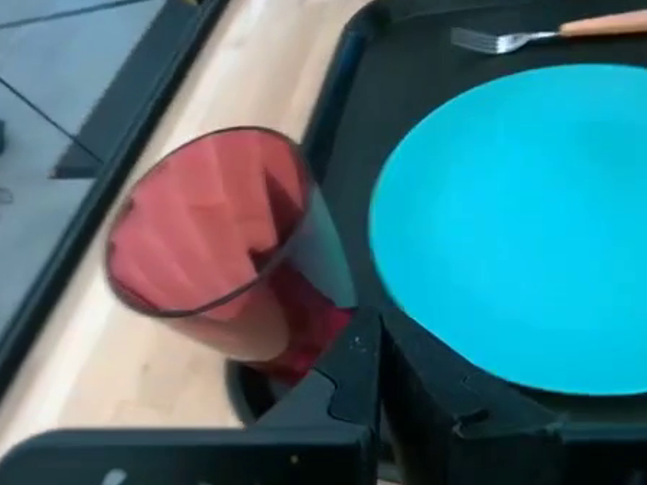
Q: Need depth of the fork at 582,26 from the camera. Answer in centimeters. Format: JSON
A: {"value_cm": 37.9}
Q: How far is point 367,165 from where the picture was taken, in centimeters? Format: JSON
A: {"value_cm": 38.9}
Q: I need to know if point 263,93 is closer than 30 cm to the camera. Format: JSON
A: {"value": false}
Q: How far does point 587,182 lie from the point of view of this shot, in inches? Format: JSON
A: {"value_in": 12.0}
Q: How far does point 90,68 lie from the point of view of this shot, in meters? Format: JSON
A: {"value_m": 2.497}
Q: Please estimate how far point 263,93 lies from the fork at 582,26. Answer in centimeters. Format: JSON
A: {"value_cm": 30.3}
